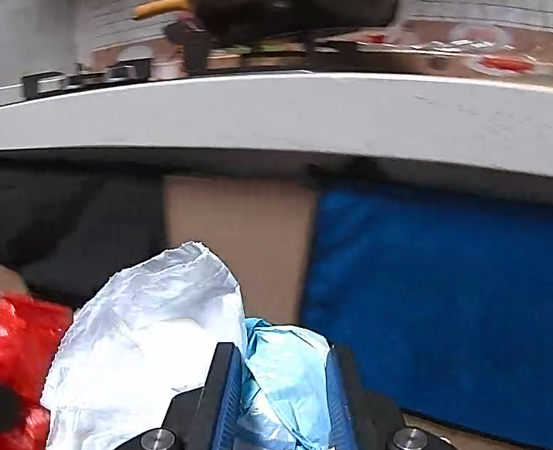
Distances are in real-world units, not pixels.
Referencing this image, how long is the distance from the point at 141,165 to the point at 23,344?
0.28 m

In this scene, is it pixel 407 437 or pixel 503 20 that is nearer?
pixel 407 437

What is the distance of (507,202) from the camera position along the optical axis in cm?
26.7

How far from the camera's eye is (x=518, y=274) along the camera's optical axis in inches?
10.63

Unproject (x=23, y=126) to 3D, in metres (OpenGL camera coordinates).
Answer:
(-0.280, 0.111, -0.423)

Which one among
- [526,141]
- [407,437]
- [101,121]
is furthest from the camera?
[101,121]

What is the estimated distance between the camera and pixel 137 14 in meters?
0.74

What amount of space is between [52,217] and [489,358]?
0.46 metres

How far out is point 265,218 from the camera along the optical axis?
0.35 m

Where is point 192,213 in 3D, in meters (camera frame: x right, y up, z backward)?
(-0.074, 0.011, -0.385)

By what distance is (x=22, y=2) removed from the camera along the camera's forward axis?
0.92 metres

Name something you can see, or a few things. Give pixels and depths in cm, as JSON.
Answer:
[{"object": "crumpled white-and-blue plastic wad", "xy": [289, 385], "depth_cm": 11.9}]

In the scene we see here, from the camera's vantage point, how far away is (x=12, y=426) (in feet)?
0.40

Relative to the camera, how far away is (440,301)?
0.30 m

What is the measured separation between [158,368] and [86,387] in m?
0.03

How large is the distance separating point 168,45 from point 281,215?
826 millimetres

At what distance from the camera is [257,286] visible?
1.239 ft

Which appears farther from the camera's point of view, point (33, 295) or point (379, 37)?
point (379, 37)
